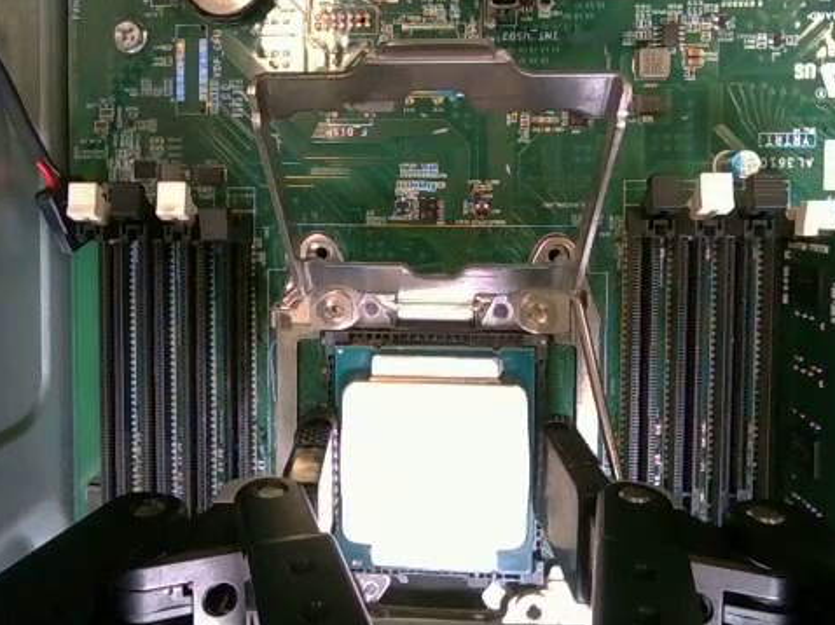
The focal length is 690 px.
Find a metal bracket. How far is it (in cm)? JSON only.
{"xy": [538, 297], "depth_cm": 15.6}
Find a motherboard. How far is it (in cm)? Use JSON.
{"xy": [783, 75], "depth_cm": 15.5}
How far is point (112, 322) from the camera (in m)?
0.168
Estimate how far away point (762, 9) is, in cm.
15.5
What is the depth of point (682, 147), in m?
0.158
